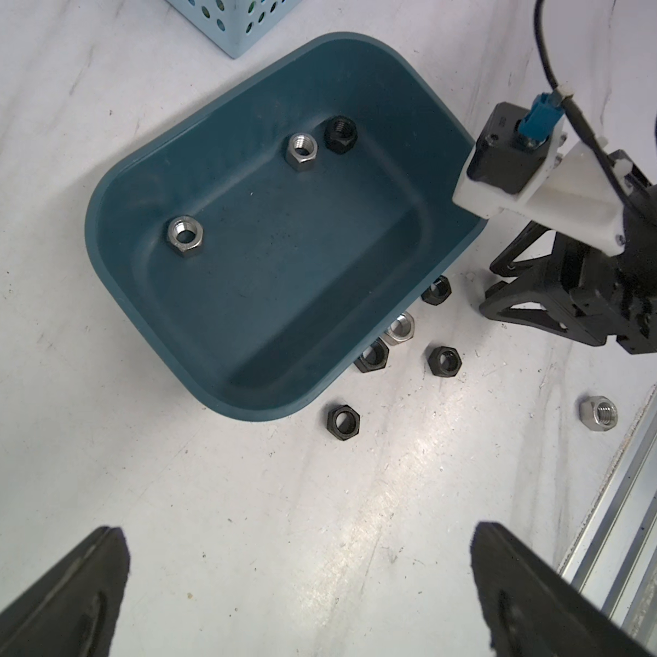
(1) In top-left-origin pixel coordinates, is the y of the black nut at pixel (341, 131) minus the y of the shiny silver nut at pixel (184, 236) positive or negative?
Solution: Negative.
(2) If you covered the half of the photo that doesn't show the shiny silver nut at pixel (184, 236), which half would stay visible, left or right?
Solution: Left.
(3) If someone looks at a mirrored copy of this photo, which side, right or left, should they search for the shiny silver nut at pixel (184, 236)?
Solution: Right.
